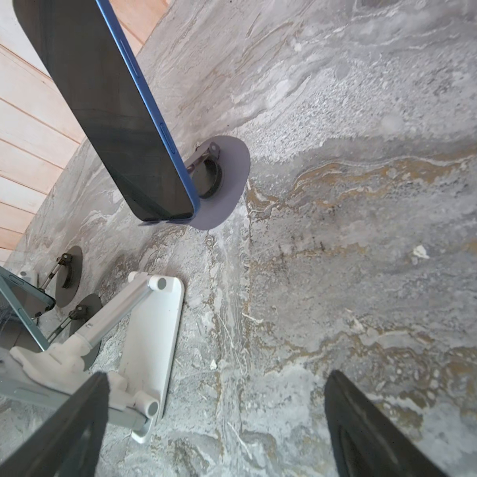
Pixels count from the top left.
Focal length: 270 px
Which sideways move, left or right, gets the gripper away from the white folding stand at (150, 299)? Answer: right
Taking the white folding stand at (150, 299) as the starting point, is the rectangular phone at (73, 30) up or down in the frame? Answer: up
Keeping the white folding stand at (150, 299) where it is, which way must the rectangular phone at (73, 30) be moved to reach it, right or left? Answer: right
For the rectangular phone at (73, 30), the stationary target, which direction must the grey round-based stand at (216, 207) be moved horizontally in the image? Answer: left
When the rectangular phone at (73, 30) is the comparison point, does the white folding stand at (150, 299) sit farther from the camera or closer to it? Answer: farther
